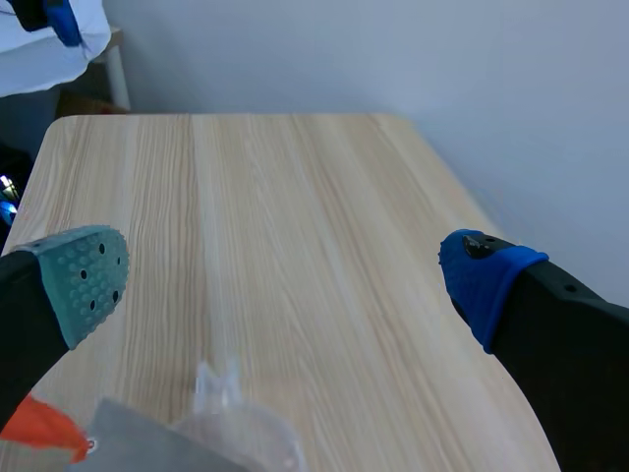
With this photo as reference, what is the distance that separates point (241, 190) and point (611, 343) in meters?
0.488

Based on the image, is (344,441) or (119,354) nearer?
(344,441)

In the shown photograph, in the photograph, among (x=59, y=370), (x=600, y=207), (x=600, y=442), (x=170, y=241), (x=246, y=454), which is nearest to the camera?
(x=600, y=442)

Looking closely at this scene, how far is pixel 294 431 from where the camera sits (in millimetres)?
318

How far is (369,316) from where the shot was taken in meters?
0.407

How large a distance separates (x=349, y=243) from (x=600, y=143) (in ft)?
1.609

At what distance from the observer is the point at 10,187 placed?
915mm

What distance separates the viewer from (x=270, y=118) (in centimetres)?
66.2

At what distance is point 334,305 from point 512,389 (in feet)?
0.629

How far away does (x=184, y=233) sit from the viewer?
0.452 m

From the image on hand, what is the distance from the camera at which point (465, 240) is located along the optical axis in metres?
0.099

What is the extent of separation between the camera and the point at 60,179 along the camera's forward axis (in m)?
0.484

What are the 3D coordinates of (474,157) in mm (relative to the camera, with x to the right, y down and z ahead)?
(293, -146, 731)

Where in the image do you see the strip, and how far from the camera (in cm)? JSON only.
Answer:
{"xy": [148, 442], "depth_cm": 29.6}

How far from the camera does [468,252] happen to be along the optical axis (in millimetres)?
98

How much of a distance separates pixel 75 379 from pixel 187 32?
2.222ft

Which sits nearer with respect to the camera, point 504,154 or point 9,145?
point 504,154

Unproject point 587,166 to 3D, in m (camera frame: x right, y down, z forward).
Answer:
(0.468, -0.118, 0.667)
